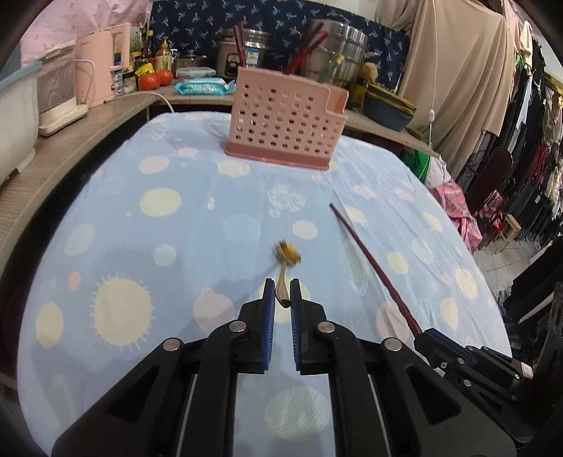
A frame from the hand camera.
Q: For this image, determine the depth of point (258, 240).
A: 22.2 cm
Q: Give me the depth of point (335, 76).
A: 67.7 cm
Q: Report the depth value at point (242, 184).
A: 27.9 cm
Q: Need depth of point (428, 184) from the camera.
A: 85.4 cm
Q: Point (311, 87) — depth?
A: 26.0 cm
Q: Point (242, 184) from point (354, 175), distance?
A: 21.7 cm
